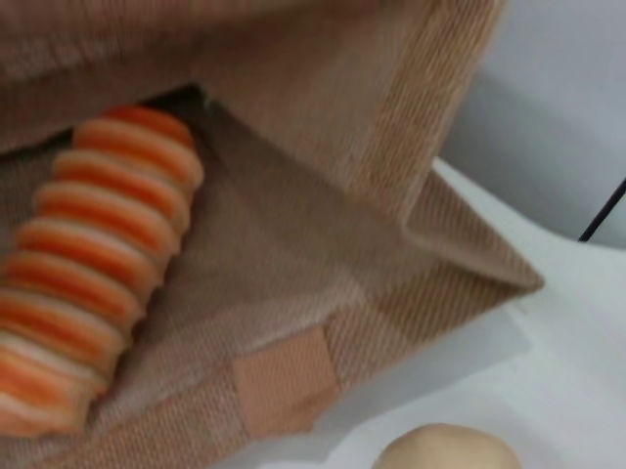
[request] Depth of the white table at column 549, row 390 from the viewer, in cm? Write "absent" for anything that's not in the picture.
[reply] The picture puts the white table at column 549, row 390 at a depth of 25.3 centimetres.
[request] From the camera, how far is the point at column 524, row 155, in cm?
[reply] The distance from the camera to the point at column 524, row 155 is 31.3 centimetres.
